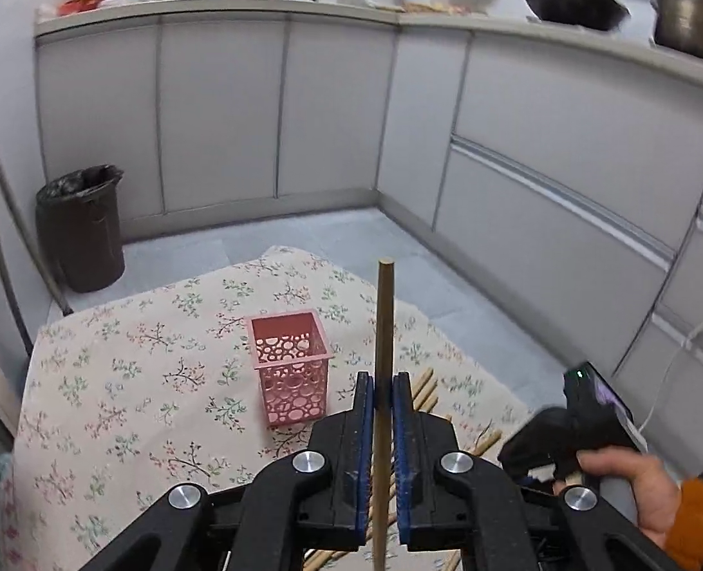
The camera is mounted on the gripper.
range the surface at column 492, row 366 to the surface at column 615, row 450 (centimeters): 71
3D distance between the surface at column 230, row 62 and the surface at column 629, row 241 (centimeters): 118
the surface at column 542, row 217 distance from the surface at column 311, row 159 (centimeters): 83
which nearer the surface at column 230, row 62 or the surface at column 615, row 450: surface at column 615, row 450
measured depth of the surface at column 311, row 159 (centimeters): 137
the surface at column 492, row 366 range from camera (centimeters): 90
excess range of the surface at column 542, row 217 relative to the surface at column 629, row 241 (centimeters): 20
